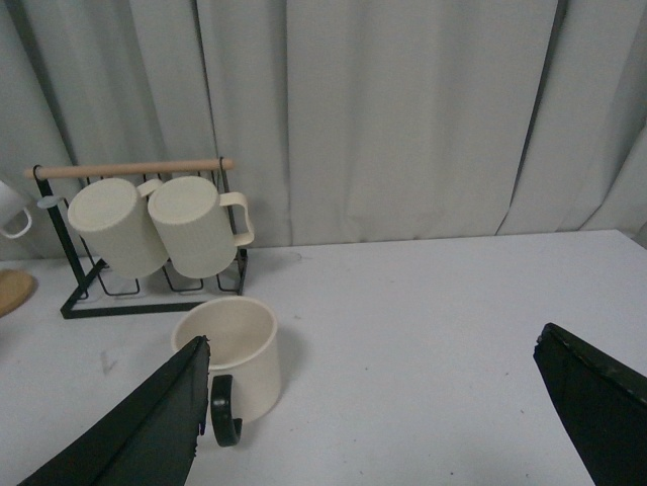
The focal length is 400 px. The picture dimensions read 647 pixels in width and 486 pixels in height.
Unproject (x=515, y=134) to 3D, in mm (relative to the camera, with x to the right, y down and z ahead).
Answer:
(261, -155, 547)

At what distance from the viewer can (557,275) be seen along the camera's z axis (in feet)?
1.87

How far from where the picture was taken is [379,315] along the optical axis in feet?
1.66

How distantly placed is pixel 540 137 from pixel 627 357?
0.30 m

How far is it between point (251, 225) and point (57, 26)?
0.32 meters

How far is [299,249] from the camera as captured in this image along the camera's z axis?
0.64 metres

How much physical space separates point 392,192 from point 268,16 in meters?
0.28

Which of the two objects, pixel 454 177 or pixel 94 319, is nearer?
pixel 94 319

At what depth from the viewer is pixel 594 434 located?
0.08m

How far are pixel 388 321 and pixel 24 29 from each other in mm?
548

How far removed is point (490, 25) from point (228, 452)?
0.54 metres

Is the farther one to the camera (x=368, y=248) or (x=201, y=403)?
(x=368, y=248)

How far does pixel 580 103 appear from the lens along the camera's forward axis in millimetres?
525

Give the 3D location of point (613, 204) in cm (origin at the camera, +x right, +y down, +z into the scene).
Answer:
(46.4, -7.0, 63.9)

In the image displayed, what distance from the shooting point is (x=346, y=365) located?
436 millimetres

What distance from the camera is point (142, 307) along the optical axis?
51.3 cm

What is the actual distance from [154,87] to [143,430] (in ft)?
1.64

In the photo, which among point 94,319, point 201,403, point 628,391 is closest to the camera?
point 628,391

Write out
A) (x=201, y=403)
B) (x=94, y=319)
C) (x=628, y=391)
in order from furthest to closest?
1. (x=94, y=319)
2. (x=201, y=403)
3. (x=628, y=391)

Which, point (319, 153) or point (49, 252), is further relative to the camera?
point (49, 252)

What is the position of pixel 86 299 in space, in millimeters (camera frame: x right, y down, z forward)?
(-316, 68, 532)

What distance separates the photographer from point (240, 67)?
0.48 metres

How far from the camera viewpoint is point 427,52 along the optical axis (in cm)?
48.6
